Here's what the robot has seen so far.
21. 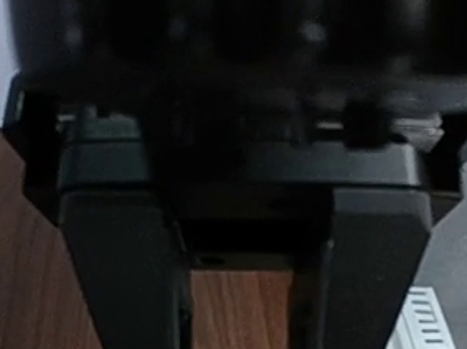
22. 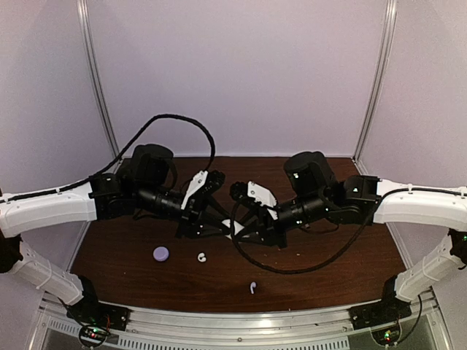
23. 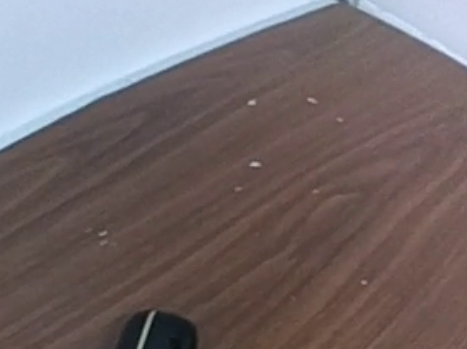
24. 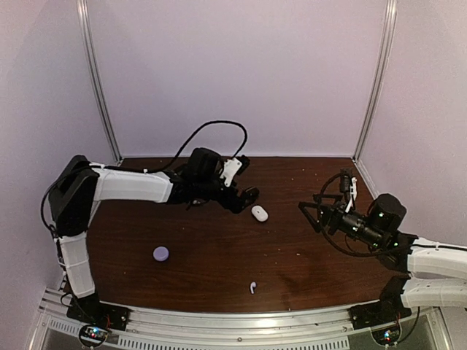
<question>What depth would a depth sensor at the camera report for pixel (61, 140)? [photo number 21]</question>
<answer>Close to 11.4 centimeters.</answer>
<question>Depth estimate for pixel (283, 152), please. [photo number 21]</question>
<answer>Pixel (283, 152) sits about 10.1 centimeters away.</answer>
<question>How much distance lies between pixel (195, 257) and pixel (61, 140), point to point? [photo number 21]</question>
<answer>The distance is about 5.1 centimeters.</answer>
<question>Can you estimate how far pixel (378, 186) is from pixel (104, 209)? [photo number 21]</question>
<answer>I'd say 5.0 centimeters.</answer>
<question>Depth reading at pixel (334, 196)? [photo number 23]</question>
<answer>I'd say 43.2 centimeters.</answer>
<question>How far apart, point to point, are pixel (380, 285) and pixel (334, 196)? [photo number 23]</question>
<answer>roughly 8.8 centimeters</answer>
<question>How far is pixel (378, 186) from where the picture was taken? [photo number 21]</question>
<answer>I'd estimate 9.8 centimeters.</answer>
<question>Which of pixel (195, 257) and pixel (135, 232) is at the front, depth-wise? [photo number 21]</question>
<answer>Pixel (135, 232) sits closer.</answer>
